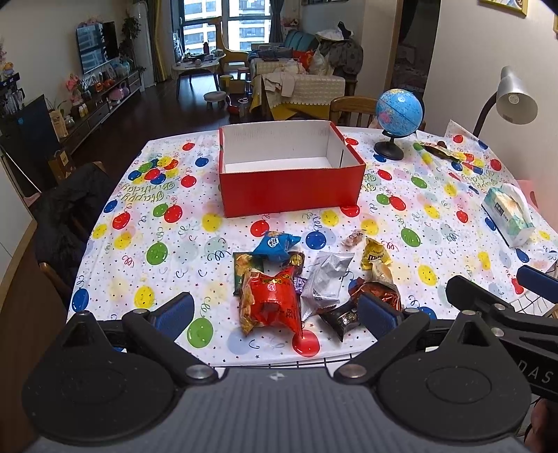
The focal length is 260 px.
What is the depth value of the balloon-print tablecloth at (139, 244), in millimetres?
about 477 mm
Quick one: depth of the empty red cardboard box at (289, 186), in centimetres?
about 49.1 cm
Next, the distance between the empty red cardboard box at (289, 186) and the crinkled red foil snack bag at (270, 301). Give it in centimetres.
about 23.8 cm
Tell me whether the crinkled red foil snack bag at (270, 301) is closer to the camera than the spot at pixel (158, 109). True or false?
true
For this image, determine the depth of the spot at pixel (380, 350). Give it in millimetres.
about 69 mm
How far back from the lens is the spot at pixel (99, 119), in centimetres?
about 247.2 cm
